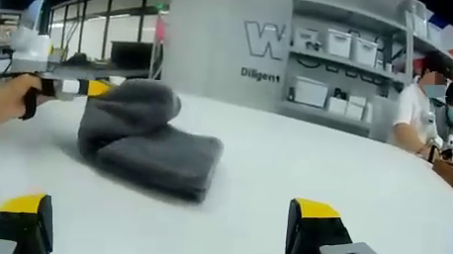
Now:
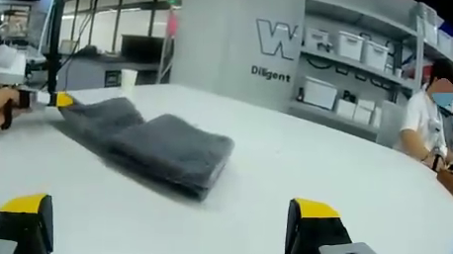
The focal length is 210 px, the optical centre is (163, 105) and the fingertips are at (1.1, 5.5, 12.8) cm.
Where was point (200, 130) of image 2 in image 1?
[190, 133]
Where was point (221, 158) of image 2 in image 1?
[213, 160]
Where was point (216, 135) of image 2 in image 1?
[205, 137]
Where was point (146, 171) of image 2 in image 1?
[142, 177]
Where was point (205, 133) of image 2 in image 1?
[195, 136]
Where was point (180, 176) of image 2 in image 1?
[176, 179]
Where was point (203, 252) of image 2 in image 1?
out of view
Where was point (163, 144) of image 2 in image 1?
[156, 149]
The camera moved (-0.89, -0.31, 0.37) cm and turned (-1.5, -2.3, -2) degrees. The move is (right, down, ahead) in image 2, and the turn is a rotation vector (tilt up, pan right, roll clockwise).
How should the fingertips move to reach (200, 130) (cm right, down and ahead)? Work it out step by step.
In image 1: (190, 133)
Lens distortion: small
With the camera's turn undone = (190, 133) rotated by (1.5, 2.3, 2) degrees = (198, 129)
Disparity in x = 198 - 200 = -2 px, too small to triangulate
Estimated depth ~ 38.1 cm
Right of the camera ~ 6.8 cm
Down from the camera ~ 4.7 cm
From the fingertips = (right, down, depth) - fingertips = (6.8, 4.7, 38.1) - (1.1, 5.5, 12.8) = (5.7, -0.8, 25.3) cm
Between the fingers? no
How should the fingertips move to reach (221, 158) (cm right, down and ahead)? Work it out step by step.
In image 1: (213, 160)
Lens distortion: small
With the camera's turn undone = (213, 160) rotated by (1.5, 2.3, 2) degrees = (220, 157)
Disparity in x = 220 - 221 = -1 px, too small to triangulate
Estimated depth ~ 28.4 cm
Right of the camera ~ 8.3 cm
Down from the camera ~ 7.6 cm
From the fingertips = (right, down, depth) - fingertips = (8.3, 7.6, 28.4) - (1.1, 5.5, 12.8) = (7.2, 2.1, 15.6) cm
Between the fingers? no
